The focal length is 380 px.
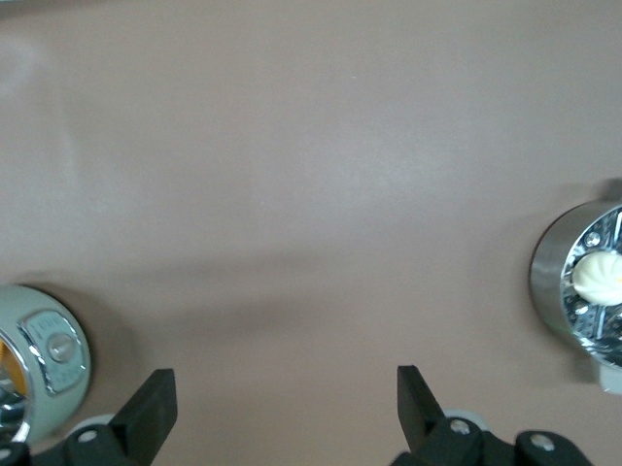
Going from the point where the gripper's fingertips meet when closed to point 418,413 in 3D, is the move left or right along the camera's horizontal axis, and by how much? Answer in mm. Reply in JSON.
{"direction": "right", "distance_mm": 44}

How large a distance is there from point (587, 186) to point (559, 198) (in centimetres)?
4.3

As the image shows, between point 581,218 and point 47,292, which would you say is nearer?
point 581,218

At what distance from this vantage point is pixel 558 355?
1.873ft

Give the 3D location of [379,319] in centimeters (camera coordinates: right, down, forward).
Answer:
(10.2, 13.2, 57.9)

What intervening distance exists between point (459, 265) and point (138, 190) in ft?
1.66

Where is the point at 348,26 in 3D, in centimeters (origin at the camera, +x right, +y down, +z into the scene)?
(5.1, -30.2, 54.1)

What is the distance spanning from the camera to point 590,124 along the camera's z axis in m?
0.54

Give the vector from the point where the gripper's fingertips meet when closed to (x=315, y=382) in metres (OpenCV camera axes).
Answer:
(0.014, 0.176, 0.430)

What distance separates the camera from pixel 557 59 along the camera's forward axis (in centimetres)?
53.1

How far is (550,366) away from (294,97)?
1.855 ft

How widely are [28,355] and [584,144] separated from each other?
0.82m

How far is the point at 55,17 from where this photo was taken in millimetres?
560

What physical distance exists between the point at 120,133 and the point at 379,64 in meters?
0.40

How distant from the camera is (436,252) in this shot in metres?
0.57

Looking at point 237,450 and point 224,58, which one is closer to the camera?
point 224,58

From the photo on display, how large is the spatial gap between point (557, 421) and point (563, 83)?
512 millimetres

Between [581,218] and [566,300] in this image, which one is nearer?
[581,218]

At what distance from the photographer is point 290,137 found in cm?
56.4

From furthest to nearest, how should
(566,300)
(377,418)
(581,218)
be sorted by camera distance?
(377,418) → (566,300) → (581,218)

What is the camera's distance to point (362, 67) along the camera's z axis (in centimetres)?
54.7

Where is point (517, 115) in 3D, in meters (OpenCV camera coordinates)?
(0.297, -0.174, 0.542)

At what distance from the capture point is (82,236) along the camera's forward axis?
592mm

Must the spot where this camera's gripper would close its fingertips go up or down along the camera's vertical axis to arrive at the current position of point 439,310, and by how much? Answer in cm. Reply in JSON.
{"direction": "down", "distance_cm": 5.6}

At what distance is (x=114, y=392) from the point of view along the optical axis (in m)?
0.61

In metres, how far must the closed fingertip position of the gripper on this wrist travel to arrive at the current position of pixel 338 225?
0.42

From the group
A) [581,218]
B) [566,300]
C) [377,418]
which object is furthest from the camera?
[377,418]
